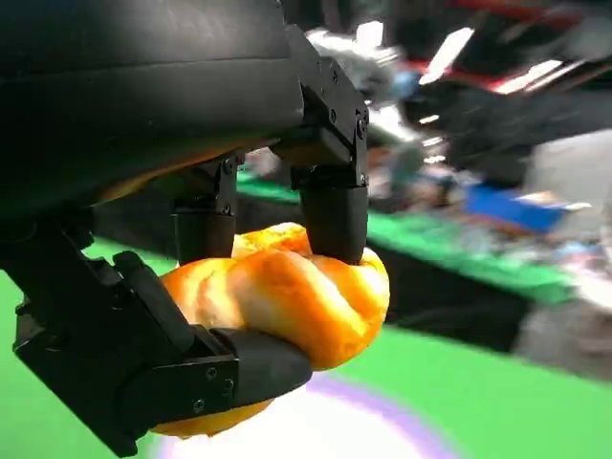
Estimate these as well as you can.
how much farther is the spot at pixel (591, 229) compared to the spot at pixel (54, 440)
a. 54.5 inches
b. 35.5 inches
b. 35.5 inches
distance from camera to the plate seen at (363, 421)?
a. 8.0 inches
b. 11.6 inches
b. 11.6 inches
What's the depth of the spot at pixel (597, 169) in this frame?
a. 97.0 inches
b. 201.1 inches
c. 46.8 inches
c. 46.8 inches
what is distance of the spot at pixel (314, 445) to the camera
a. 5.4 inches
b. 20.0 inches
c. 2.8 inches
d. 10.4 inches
d. 10.4 inches
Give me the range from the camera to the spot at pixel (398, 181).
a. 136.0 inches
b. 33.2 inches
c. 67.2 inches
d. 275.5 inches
c. 67.2 inches
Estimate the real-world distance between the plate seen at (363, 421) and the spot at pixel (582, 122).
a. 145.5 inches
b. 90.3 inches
b. 90.3 inches
